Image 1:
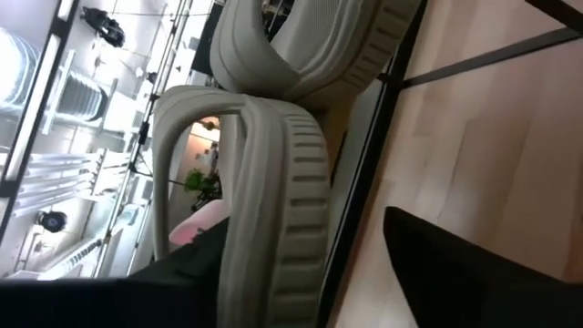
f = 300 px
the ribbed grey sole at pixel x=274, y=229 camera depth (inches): 2.9
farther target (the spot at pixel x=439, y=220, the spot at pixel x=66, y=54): spot at pixel x=66, y=54
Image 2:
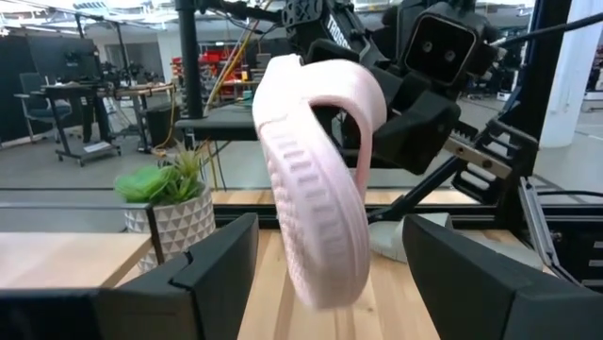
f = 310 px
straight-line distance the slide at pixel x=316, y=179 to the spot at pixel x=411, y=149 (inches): 4.0
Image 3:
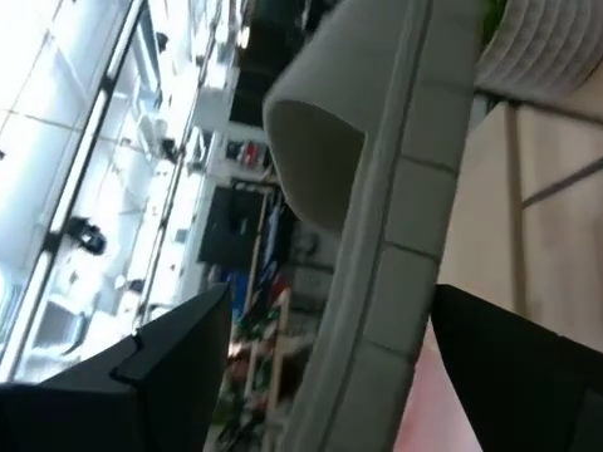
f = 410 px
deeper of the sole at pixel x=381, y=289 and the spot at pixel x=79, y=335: spot at pixel x=79, y=335
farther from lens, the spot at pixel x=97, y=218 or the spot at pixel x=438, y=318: spot at pixel x=97, y=218
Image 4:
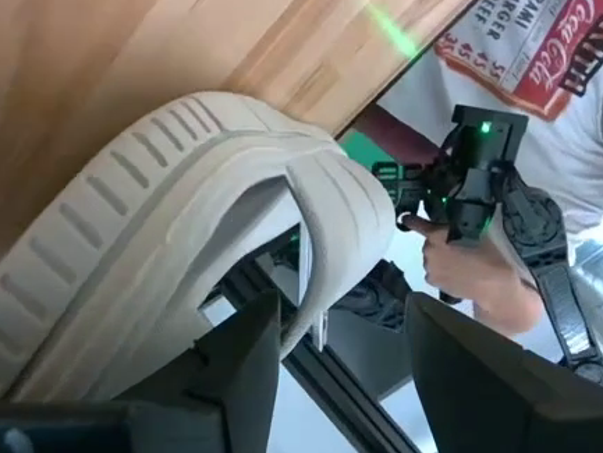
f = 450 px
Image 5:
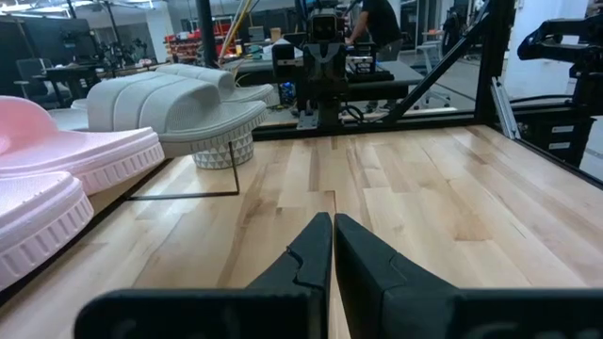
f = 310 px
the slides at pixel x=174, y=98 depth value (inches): 12.4
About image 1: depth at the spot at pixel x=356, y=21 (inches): 3.6
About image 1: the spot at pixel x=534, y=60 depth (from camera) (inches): 8.5
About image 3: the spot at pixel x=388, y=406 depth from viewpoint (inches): 3.4
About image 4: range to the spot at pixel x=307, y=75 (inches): 6.9
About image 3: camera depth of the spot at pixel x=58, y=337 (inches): 146.8
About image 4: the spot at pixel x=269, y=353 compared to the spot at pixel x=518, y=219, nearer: spot at pixel x=269, y=353
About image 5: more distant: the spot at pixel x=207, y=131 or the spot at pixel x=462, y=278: spot at pixel x=207, y=131
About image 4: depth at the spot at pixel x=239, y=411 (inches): 2.6
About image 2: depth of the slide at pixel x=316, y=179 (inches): 4.7
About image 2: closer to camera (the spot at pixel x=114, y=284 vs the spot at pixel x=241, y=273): spot at pixel x=241, y=273
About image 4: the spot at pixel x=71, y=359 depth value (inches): 3.1
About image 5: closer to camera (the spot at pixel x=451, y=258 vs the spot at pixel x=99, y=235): spot at pixel x=451, y=258
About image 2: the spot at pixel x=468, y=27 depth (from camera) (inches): 8.3
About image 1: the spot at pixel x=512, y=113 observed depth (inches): 8.7
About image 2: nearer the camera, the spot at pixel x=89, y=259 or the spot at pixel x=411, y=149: spot at pixel x=411, y=149
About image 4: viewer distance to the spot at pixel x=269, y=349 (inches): 3.3
